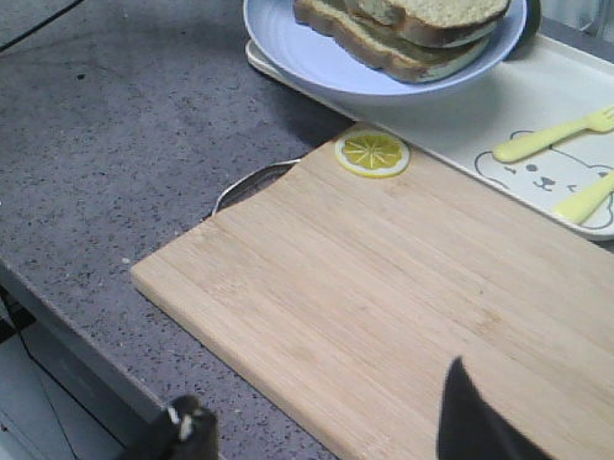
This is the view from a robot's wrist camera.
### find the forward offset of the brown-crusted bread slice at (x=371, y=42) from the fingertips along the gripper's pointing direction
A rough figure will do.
43 centimeters

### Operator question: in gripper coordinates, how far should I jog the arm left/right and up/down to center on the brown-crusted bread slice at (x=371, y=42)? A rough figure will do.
right: 4 centimeters, up: 7 centimeters

